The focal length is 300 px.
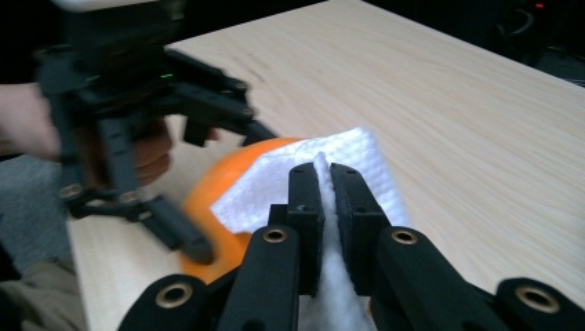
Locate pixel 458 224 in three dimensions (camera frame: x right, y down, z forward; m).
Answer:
(0.143, 0.049, 0.254)

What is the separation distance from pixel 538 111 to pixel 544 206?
16.0cm

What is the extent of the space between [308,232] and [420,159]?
26.7cm

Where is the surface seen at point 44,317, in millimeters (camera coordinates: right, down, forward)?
(-241, 148, 291)

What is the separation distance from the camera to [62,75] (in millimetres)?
145

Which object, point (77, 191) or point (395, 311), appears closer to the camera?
point (395, 311)

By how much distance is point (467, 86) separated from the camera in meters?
0.40

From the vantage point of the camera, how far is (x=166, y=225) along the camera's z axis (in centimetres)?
13.3

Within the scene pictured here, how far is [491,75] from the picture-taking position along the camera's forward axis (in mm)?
419

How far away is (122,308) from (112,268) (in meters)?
0.04

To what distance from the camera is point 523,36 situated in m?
1.43

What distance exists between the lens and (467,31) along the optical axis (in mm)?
1405

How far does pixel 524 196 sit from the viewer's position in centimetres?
27.3

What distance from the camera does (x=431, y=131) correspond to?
33.8cm

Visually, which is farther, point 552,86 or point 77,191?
point 552,86

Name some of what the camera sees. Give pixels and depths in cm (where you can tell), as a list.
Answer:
- white wipe (324,181)
- plush (228,200): 11.1 cm

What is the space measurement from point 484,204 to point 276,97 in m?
0.26

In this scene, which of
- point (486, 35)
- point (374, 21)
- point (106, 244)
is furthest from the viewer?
point (486, 35)
